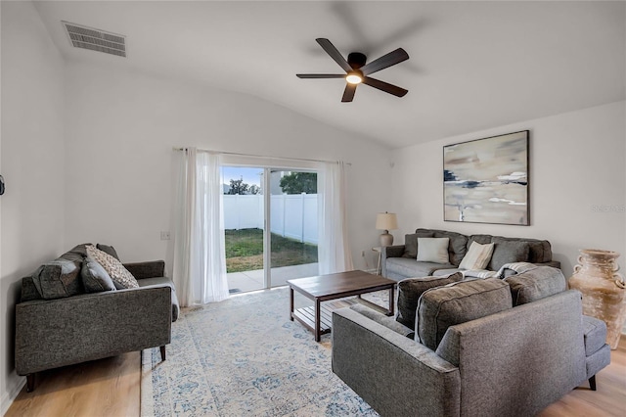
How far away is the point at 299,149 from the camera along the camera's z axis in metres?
4.99

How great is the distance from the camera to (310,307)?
144 inches

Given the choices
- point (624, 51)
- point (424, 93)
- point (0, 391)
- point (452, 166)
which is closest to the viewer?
point (0, 391)

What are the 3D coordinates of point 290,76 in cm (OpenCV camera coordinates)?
(-29, -168, 377)

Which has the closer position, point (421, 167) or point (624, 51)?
point (624, 51)

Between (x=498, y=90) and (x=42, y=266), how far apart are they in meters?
4.55

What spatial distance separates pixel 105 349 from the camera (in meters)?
2.30

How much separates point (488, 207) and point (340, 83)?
272 centimetres

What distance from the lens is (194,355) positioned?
8.82 ft

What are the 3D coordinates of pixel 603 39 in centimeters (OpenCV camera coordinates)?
(233, -136, 238)

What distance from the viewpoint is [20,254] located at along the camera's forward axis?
7.47ft

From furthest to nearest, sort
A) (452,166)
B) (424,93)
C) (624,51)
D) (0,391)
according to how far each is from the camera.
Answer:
(452,166), (424,93), (624,51), (0,391)

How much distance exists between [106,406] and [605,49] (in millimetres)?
4727

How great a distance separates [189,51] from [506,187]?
4343 mm

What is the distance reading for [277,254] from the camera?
4.86 meters

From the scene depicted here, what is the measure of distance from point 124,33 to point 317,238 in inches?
149

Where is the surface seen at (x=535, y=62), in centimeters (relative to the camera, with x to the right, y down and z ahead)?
(207, -136, 276)

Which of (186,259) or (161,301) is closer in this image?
(161,301)

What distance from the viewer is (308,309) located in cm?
355

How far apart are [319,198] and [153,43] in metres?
3.14

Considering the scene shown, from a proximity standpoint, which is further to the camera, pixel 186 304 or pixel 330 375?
pixel 186 304

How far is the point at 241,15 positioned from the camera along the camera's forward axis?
2.62 meters

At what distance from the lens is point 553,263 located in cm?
342
